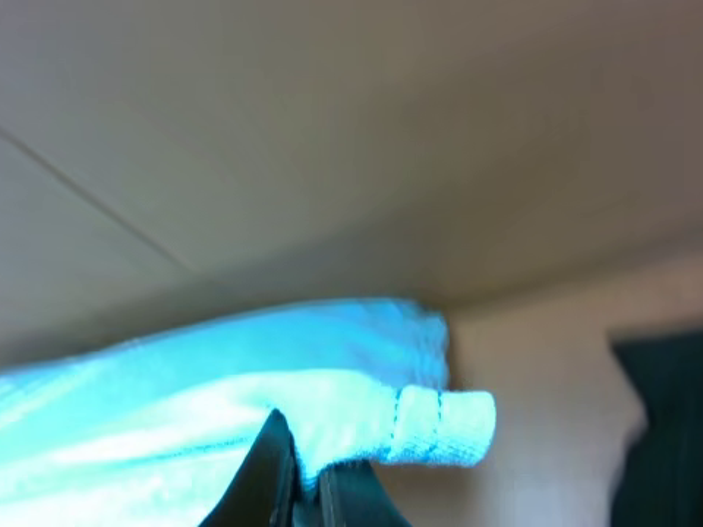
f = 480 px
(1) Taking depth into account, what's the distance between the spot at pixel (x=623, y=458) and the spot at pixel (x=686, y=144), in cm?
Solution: 26 cm
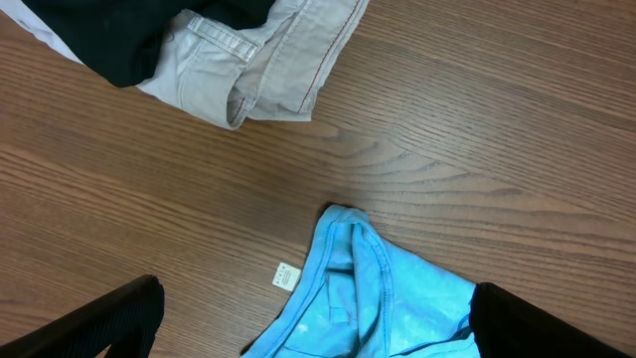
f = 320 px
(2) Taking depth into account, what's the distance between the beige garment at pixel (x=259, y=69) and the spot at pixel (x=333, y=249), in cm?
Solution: 19 cm
